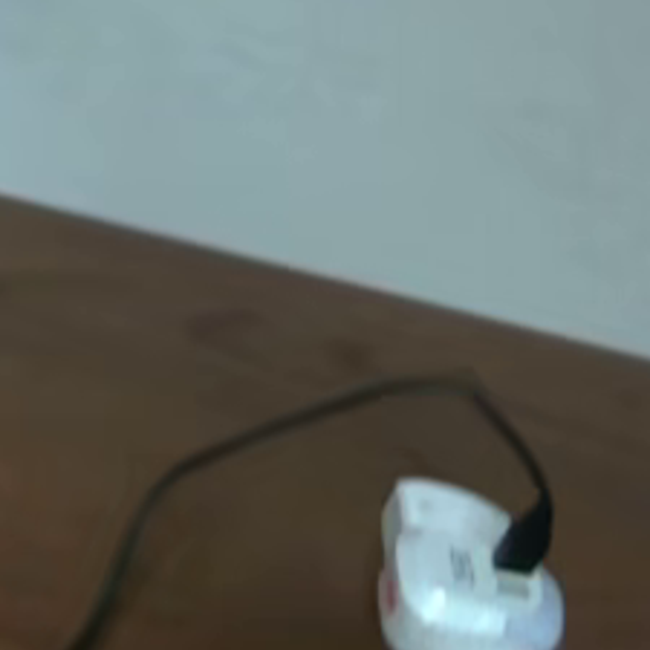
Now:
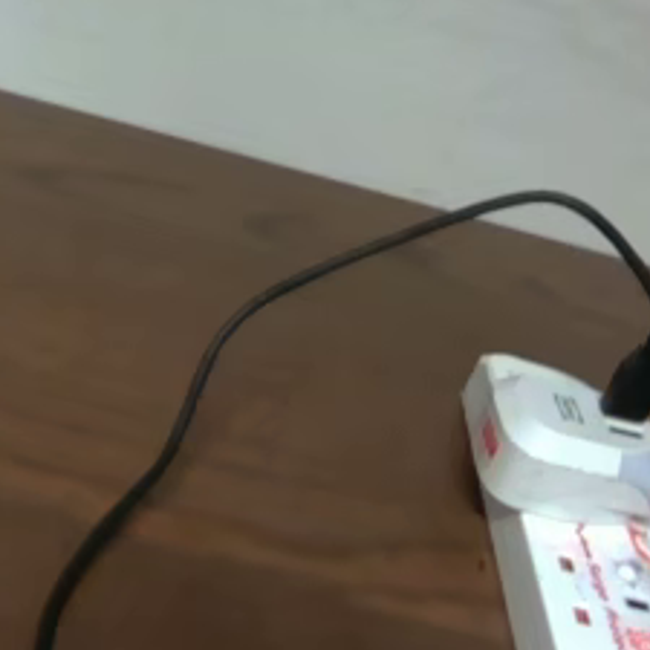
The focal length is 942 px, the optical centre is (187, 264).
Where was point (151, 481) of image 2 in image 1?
[83, 638]
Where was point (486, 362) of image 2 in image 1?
[402, 491]
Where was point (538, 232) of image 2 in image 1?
[477, 314]
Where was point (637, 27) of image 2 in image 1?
[562, 127]
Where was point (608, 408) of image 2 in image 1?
[499, 562]
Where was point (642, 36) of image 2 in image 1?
[567, 135]
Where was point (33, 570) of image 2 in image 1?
out of view
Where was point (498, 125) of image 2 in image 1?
[432, 215]
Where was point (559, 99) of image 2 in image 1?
[489, 192]
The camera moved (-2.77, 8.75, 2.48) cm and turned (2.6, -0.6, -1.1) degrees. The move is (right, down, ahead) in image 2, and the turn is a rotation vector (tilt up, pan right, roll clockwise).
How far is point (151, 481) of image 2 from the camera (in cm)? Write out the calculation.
In image 1: (83, 638)
Lens distortion: small
With the camera's turn undone = (83, 638) rotated by (-2.6, 0.6, 1.1) degrees = (83, 686)
Disparity in y = 686 − 481 = 205 px
Pixels from centre = 686 − 264 = 422 px
Depth = (focal length × move down − pixels from centre × move ahead) / disparity = (942 × 8.75 − 422 × 2.48) / 205 = (8242.5 − 1046.56) / 205 = 7195.94 / 205 = 35.1 cm
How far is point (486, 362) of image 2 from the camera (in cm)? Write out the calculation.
In image 1: (402, 491)
Lens distortion: small
With the camera's turn undone = (402, 491) rotated by (-2.6, 0.6, 1.1) degrees = (410, 542)
Disparity in y = 542 − 362 = 180 px
Pixels from centre = 542 − 264 = 278 px
Depth = (focal length × move down − pixels from centre × move ahead) / disparity = (942 × 8.75 − 278 × 2.48) / 180 = (8242.5 − 689.44) / 180 = 7553.06 / 180 = 42.0 cm
